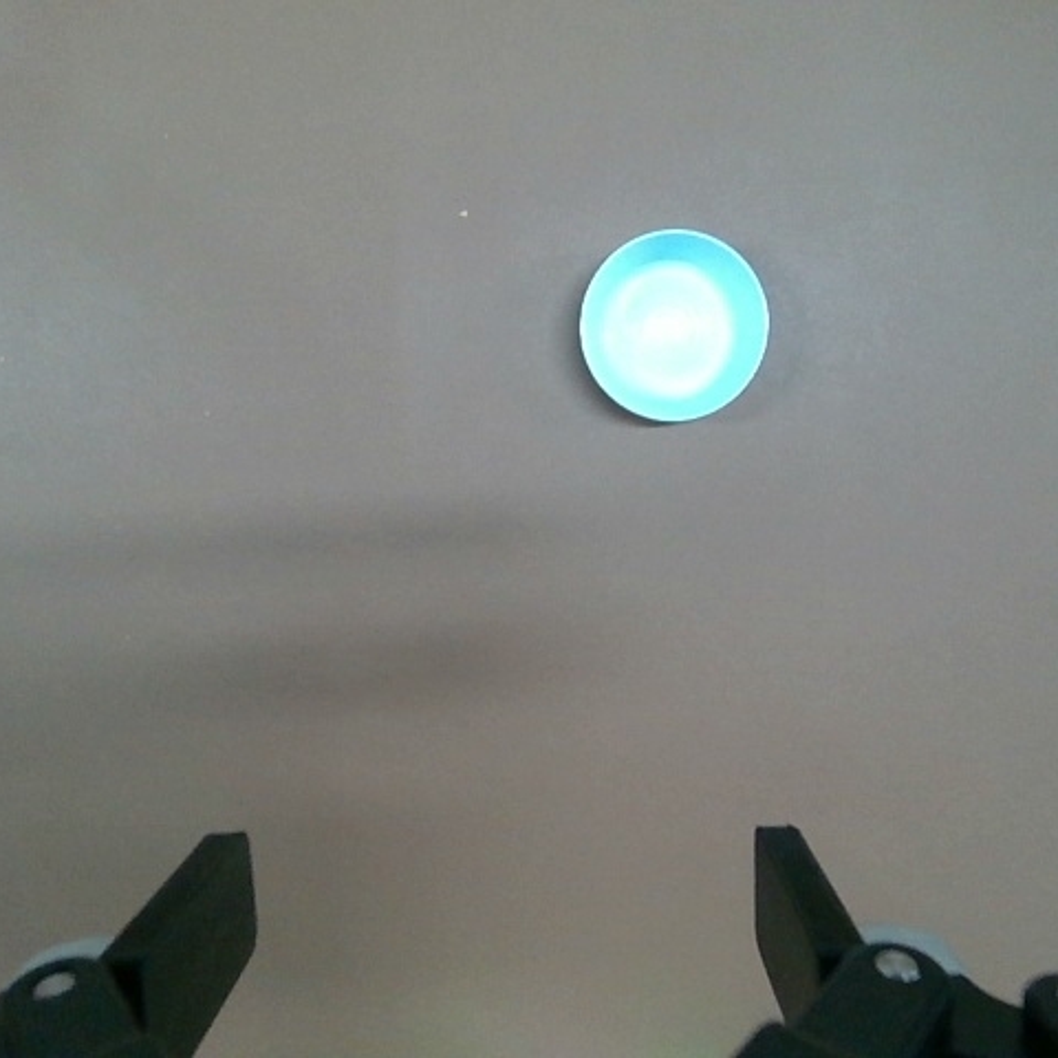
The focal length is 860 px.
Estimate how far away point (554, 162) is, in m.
0.569
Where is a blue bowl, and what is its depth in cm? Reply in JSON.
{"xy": [675, 318], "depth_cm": 58.0}
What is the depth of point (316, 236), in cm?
57.9
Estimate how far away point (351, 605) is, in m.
0.619
